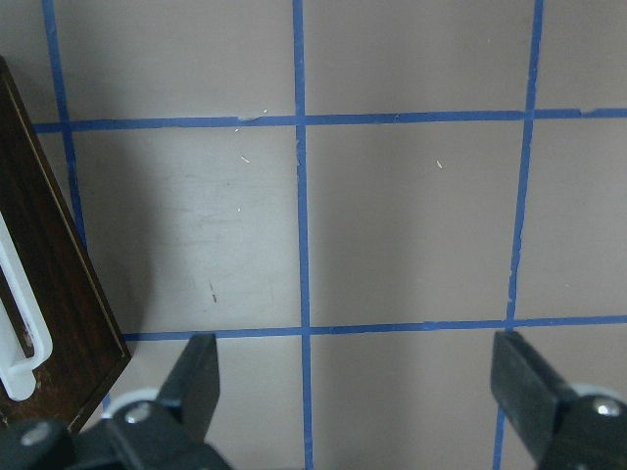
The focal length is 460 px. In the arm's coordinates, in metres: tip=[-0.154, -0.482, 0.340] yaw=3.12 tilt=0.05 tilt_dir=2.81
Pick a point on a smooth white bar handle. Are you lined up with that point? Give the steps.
Smooth white bar handle: at (16, 366)
Where the gripper would land: (323, 200)
Error right in the picture ≈ -0.232 m
Error up in the picture ≈ -0.091 m
Picture right, in the arm's axes = (cos(yaw), sin(yaw)) = (cos(3.12), sin(3.12)) = (-1.000, 0.022)
Picture up, in the arm's axes = (-sin(yaw), cos(yaw)) = (-0.022, -1.000)
Move = error right × picture right + error up × picture up = -0.232 × (-1.000, 0.022) + (-0.091) × (-0.022, -1.000) = (0.234, 0.086) m
Target = tip + move = (-0.154, -0.482) + (0.234, 0.086) = (0.080, -0.396) m
Length of the move = √(0.234² + 0.086²) = 0.249 m
Lined up (within 0.02 m)? 0.249 ≥ 0.02, so no
